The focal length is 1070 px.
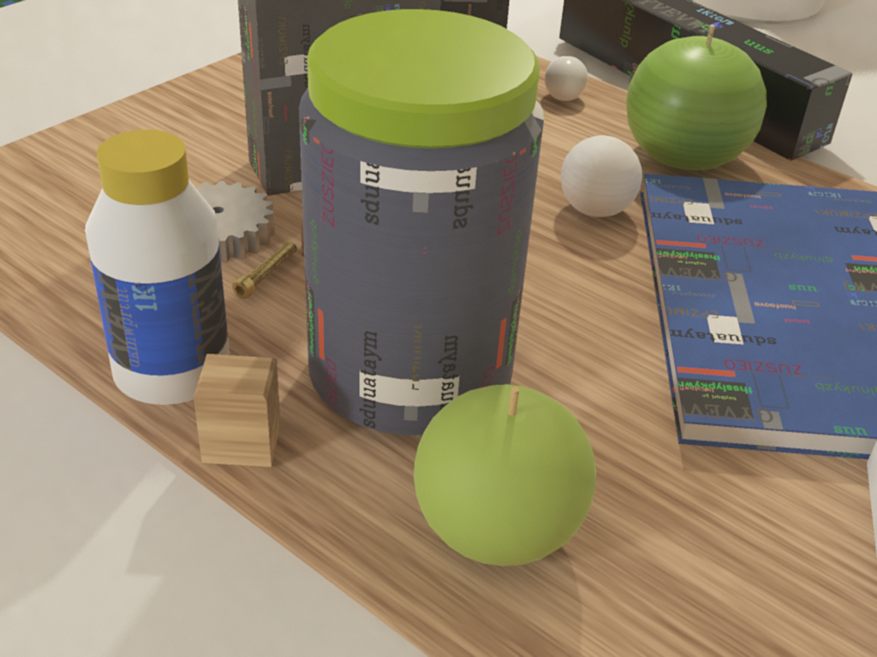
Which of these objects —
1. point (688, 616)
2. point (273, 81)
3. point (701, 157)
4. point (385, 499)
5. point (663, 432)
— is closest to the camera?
point (688, 616)

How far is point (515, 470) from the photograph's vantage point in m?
0.33

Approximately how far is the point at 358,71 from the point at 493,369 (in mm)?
123

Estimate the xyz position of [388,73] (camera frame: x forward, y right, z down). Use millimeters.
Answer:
(336, -16, -80)

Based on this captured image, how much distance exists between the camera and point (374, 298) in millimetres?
363

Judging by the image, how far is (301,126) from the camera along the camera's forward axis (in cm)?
35.2

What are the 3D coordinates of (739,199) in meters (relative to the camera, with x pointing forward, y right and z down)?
(0.533, 0.150, -0.064)

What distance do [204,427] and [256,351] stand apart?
0.07m

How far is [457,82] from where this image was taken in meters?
0.33

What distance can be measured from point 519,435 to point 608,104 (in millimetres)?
351

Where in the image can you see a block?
[237,410]

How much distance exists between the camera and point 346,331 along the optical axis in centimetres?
37.9

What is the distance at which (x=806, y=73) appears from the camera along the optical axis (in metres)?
0.57

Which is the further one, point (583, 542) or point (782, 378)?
point (782, 378)

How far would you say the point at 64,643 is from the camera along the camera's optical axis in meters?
0.33

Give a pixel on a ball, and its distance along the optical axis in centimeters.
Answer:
[601, 176], 50.9 centimeters

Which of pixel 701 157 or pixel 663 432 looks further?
pixel 701 157

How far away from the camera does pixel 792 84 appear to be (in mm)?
571

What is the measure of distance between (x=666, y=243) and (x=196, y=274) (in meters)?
0.23
